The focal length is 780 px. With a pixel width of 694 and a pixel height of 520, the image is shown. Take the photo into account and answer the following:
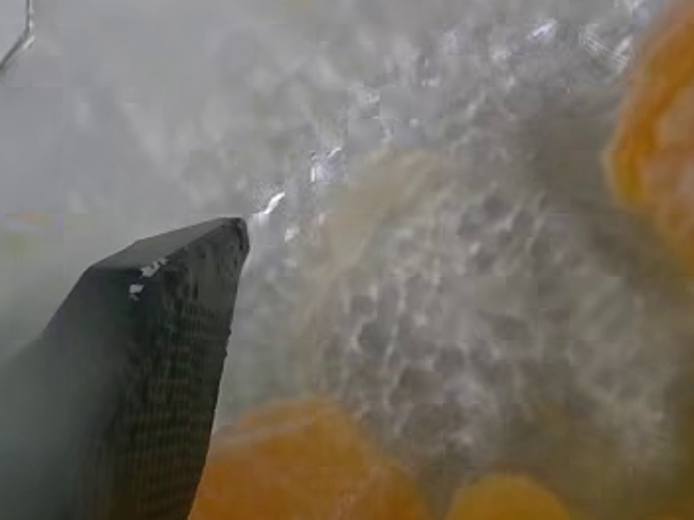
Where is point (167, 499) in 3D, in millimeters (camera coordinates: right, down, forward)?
(-17, 23, 79)

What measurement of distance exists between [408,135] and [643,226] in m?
0.052

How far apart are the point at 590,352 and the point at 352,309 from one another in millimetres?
46

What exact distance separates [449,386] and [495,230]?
3.1 cm

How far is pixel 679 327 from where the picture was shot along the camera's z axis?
0.137 meters

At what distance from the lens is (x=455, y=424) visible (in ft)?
0.468

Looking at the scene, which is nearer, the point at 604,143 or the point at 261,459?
the point at 261,459

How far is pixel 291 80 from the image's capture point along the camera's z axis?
0.173 meters

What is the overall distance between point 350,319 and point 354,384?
0.012 m

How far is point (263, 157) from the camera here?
17.0 cm

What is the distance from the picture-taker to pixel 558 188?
5.95 inches

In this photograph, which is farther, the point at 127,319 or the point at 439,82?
the point at 439,82

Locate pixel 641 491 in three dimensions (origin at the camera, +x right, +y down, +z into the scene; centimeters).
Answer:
(4.8, 3.8, 12.6)

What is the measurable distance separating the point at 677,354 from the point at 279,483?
73 mm

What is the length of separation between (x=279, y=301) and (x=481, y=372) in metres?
0.042

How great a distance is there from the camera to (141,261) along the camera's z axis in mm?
78

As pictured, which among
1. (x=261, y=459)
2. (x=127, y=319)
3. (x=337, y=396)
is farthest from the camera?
(x=337, y=396)

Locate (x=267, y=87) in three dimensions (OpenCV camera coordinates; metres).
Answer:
(-0.018, -0.038, 0.174)

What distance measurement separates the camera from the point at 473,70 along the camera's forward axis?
0.165 meters

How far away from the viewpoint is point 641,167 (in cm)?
12.7

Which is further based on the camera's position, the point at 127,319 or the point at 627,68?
the point at 627,68

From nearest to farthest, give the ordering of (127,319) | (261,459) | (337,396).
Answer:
1. (127,319)
2. (261,459)
3. (337,396)

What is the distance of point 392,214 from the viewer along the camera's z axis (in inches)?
6.17
